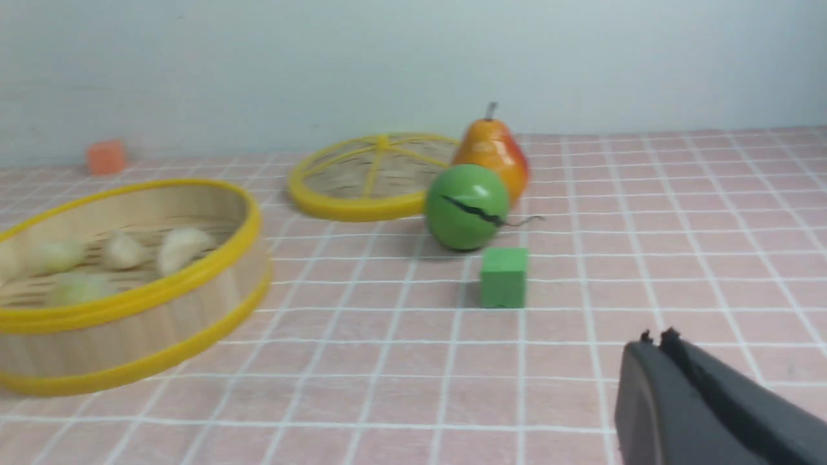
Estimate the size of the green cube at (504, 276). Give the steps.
True size ≈ 4.7 cm
Opposite edges: (504, 248), (504, 307)
Apparent size = 307 - 248 = 59 px
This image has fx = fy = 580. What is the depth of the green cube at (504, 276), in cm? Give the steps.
Distance from the camera = focal length · true size / apparent size = 580 · 4.7 / 59 = 46.2 cm
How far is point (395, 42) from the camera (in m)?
0.729
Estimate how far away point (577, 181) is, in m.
0.647
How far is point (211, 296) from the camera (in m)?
0.432
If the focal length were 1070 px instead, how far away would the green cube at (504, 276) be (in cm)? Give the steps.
Distance from the camera = focal length · true size / apparent size = 1070 · 4.7 / 59 = 85.2 cm
